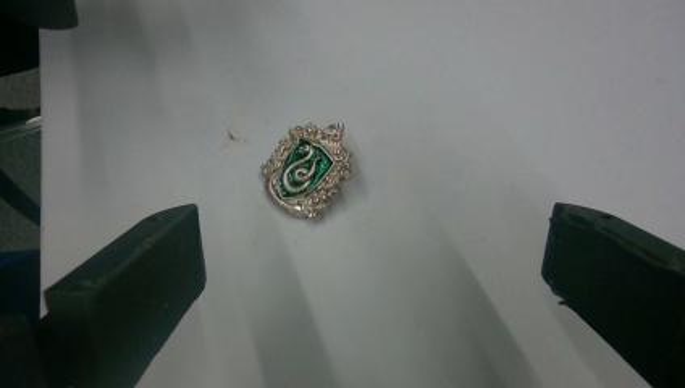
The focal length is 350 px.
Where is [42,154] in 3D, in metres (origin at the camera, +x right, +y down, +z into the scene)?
(-0.137, -0.018, 0.159)

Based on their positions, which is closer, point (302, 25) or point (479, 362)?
point (479, 362)

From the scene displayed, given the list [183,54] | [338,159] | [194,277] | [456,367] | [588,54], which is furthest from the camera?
[183,54]

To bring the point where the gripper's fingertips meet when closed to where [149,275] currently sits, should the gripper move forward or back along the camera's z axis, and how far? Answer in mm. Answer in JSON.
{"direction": "back", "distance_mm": 45}

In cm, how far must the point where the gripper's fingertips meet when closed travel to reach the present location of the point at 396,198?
2.7

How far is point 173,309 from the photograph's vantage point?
0.08 meters

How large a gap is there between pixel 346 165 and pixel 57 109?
152 millimetres

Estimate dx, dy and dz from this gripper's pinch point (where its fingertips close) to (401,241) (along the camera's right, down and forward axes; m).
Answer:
(0.013, 0.011, 0.014)

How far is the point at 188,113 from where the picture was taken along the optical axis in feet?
0.54

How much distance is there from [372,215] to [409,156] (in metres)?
0.03

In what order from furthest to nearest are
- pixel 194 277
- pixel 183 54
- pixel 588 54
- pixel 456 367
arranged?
pixel 183 54
pixel 588 54
pixel 456 367
pixel 194 277

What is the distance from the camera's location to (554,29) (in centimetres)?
17.5

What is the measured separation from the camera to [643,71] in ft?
0.52

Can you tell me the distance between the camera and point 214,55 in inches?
7.23

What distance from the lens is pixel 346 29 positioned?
0.19 m

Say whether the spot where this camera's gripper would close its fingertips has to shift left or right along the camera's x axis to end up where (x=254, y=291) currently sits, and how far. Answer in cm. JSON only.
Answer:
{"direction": "left", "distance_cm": 3.9}

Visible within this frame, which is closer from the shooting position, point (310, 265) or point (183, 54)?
point (310, 265)

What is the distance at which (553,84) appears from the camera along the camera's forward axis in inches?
6.21

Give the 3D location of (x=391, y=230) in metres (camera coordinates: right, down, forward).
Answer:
(0.018, 0.014, 0.129)

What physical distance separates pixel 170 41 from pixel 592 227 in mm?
210

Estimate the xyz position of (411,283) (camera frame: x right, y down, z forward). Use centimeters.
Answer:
(2.3, 3.1, 11.9)

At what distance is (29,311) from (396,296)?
24.1cm

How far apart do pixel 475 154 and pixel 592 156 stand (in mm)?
45

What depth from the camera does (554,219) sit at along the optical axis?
84 mm

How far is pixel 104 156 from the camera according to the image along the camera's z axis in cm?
15.6
